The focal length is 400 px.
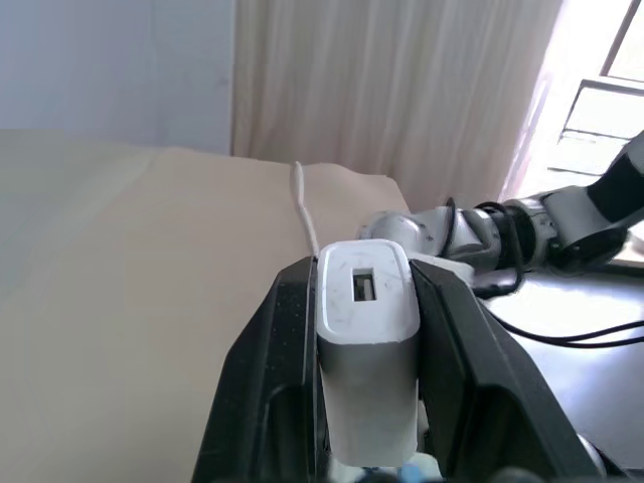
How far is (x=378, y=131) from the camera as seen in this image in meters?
1.516

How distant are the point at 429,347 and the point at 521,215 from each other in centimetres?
30.5

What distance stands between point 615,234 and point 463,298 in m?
0.316

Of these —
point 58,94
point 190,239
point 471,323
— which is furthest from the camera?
point 58,94

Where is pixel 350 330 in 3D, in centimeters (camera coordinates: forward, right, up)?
(7.7, 0.6, -1.7)

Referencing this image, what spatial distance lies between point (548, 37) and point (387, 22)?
1.795ft

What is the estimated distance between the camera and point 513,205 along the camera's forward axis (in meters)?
0.347

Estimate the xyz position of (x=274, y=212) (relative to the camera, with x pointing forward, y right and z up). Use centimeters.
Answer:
(51.2, -6.1, 4.1)

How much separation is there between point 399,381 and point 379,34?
4.858 feet

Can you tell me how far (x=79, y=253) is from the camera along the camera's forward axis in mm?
375

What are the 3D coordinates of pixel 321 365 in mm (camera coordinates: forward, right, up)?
(82, 0, -25)

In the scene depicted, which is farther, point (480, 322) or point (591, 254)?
point (591, 254)

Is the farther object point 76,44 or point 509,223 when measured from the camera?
point 76,44

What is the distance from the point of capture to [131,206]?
18.64 inches

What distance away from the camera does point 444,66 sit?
1.382 metres

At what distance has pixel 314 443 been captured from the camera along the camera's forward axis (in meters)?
0.063

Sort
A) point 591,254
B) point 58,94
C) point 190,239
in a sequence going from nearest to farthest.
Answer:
point 591,254
point 190,239
point 58,94

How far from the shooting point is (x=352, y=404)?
86 millimetres

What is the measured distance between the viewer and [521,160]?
1632 millimetres

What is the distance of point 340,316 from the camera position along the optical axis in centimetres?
8.0

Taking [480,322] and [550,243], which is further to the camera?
[550,243]

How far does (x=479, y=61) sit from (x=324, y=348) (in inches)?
61.06

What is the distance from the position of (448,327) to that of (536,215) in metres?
0.315
